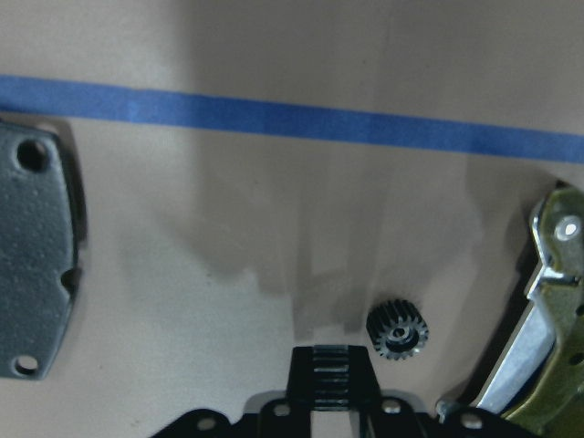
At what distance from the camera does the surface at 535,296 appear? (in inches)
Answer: Approximately 6.0 inches.
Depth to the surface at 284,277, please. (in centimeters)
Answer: 15.0 centimeters, roughly.
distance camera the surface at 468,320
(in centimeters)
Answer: About 17.1 centimeters from the camera.
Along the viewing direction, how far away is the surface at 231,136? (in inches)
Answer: It's 4.9 inches away.
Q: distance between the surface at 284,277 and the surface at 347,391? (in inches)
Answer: ~1.7 inches
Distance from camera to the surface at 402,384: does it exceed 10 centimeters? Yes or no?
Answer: yes
